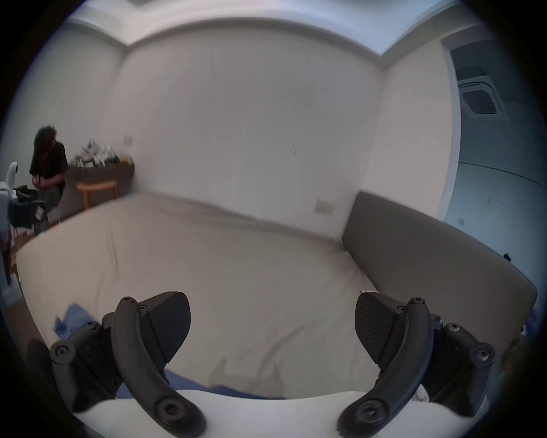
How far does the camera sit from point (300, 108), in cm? roughly 113.0cm
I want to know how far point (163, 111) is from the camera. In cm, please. roughly 110.1cm
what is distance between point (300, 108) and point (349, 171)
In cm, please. roughly 69.6cm
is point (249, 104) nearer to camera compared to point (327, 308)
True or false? false
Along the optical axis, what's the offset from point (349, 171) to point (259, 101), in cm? roughly -17.0cm
